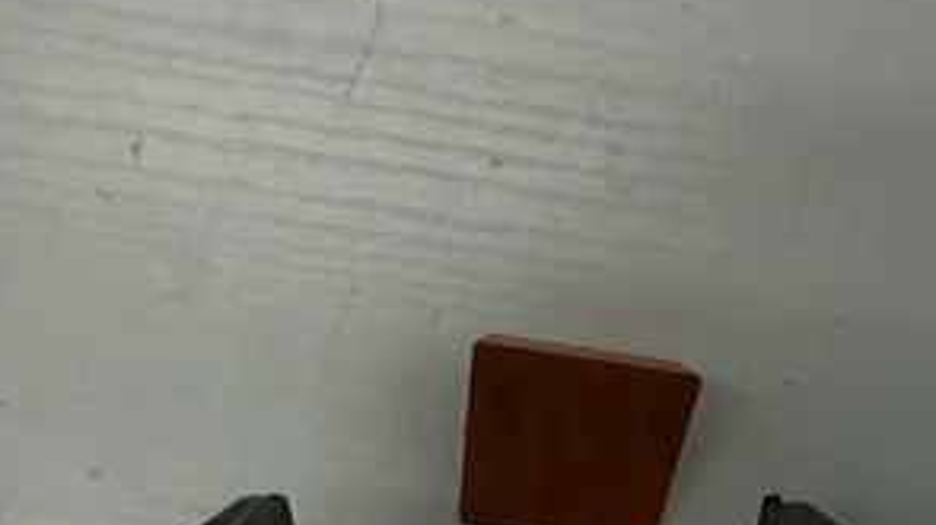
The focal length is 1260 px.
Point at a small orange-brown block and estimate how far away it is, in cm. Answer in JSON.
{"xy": [574, 431], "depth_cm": 17.6}
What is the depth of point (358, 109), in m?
0.185
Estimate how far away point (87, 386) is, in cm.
18.8
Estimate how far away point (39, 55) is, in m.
0.186
